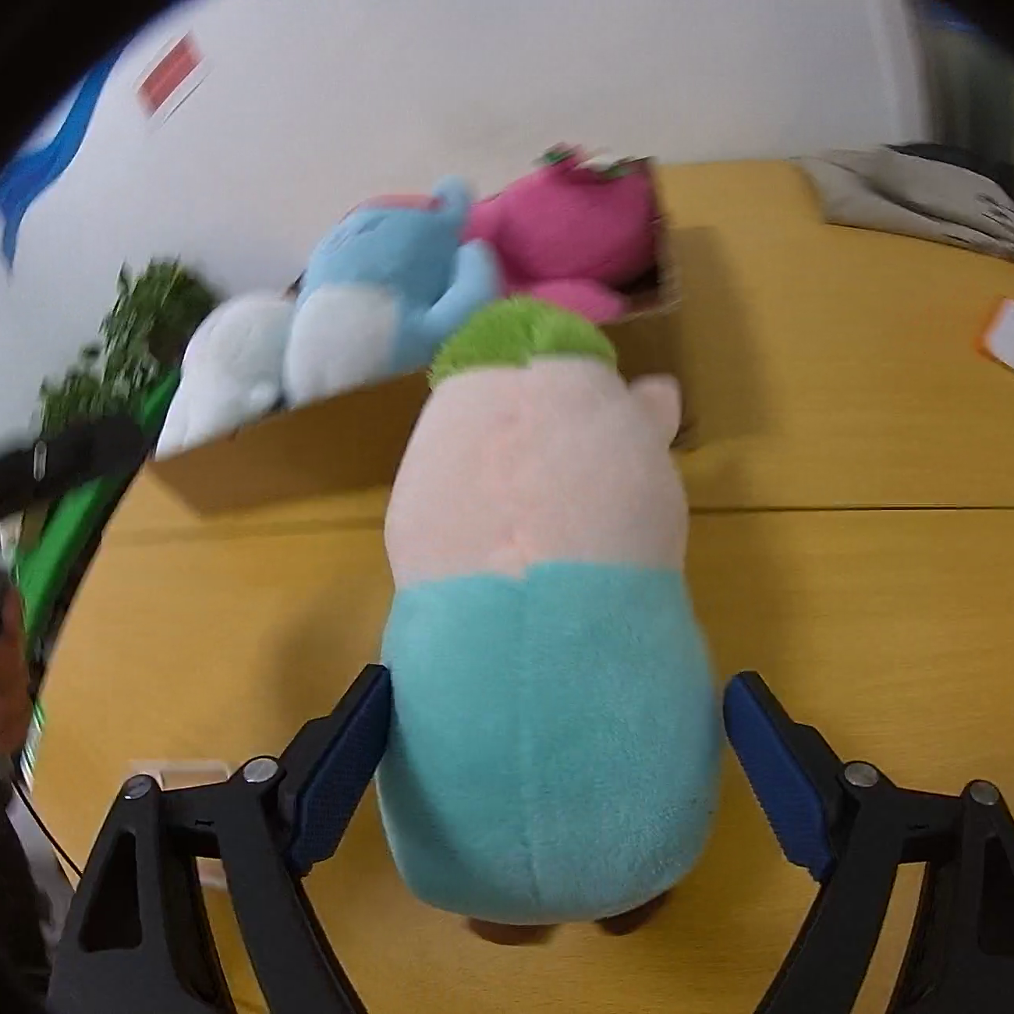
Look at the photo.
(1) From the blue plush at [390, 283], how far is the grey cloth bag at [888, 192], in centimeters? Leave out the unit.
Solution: 52.3
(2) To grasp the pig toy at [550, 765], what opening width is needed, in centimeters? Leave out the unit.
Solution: 7.7
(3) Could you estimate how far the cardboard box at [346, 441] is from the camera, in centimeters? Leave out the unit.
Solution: 25.1
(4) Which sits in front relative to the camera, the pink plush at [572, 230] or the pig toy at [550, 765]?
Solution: pig toy
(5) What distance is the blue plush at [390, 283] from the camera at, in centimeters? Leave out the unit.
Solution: 24.3
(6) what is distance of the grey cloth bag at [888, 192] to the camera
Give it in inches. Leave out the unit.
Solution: 12.9
